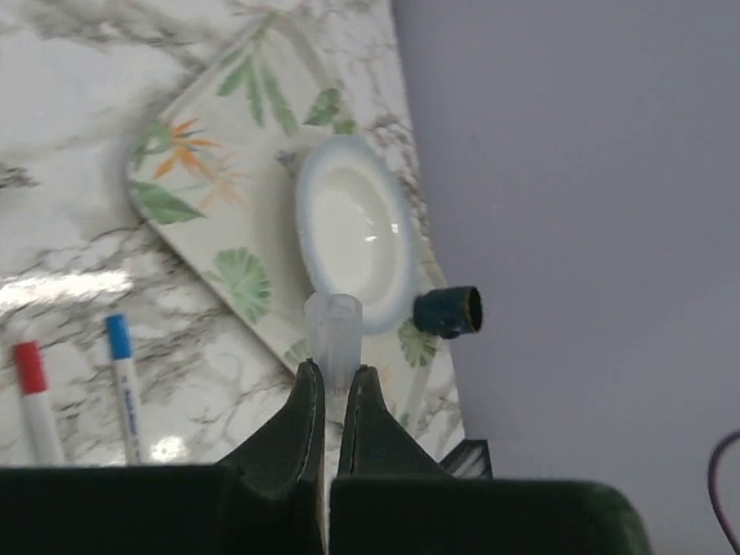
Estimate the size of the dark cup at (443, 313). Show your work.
Real span: about 9.3 cm
Opposite edges: (414, 317), (481, 309)
Apparent span = sqrt((481 - 414)^2 + (317 - 309)^2) = 67 px
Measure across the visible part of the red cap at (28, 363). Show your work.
Real span: about 3.0 cm
Opposite edges: (24, 343), (35, 393)
Apparent span = sqrt((35 - 24)^2 + (393 - 343)^2) = 51 px
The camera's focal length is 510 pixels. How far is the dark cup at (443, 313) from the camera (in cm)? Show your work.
Depth = focal length * real span / apparent span = 510 * 9.3 / 67 = 70.8 cm
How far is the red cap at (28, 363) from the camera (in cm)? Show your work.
Depth = focal length * real span / apparent span = 510 * 3.0 / 51 = 30.0 cm
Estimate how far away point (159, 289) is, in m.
0.379
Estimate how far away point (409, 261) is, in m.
0.604
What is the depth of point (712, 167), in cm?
63.3
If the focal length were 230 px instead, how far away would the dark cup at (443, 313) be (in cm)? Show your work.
Depth = focal length * real span / apparent span = 230 * 9.3 / 67 = 31.9 cm
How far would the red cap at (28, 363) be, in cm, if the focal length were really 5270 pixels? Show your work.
Depth = focal length * real span / apparent span = 5270 * 3.0 / 51 = 310.0 cm
